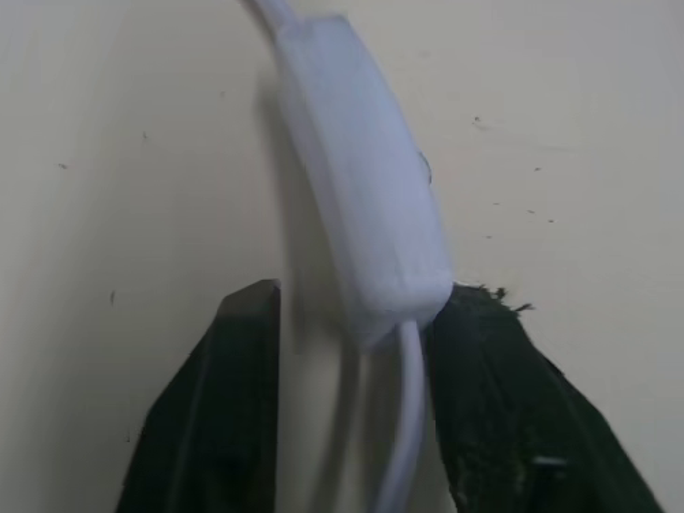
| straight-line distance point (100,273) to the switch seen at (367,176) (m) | 0.055 |
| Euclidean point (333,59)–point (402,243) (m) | 0.036 |
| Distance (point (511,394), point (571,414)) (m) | 0.007 |
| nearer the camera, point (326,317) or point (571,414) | point (571,414) |
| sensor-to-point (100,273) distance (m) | 0.100 |
